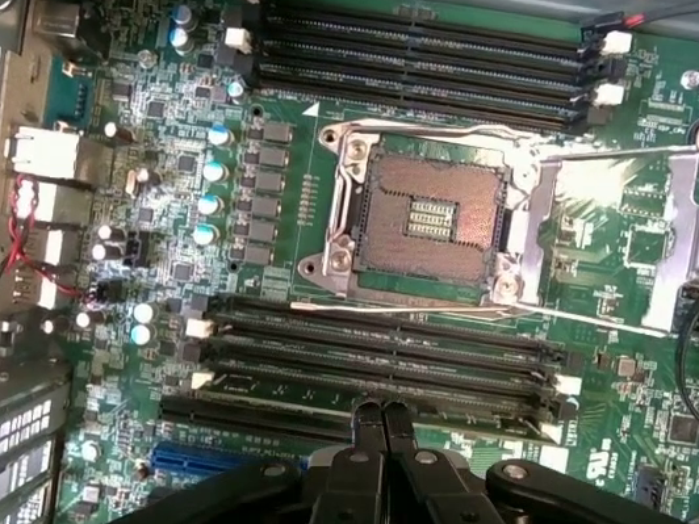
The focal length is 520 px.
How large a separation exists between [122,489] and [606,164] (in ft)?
0.816

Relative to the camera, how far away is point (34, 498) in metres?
0.207

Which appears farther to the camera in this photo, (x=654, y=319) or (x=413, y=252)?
(x=413, y=252)

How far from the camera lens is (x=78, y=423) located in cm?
22.1

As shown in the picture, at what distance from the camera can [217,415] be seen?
21.1 cm

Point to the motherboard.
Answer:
(660, 262)

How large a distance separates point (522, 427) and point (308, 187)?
0.424 ft

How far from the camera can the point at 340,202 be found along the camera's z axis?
216mm

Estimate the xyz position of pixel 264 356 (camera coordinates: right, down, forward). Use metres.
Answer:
(-0.035, 0.039, 0.214)

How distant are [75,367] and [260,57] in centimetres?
15.3

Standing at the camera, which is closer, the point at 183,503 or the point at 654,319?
the point at 183,503

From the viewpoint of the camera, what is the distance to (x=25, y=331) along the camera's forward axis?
0.207m

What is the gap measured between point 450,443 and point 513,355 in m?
0.046

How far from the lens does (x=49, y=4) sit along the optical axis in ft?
0.638

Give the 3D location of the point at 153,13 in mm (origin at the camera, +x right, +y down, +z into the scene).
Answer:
(-84, -106, 219)

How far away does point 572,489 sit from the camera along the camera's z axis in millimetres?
93

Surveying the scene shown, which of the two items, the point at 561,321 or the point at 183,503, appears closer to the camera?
the point at 183,503

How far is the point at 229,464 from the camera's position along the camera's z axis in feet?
0.691
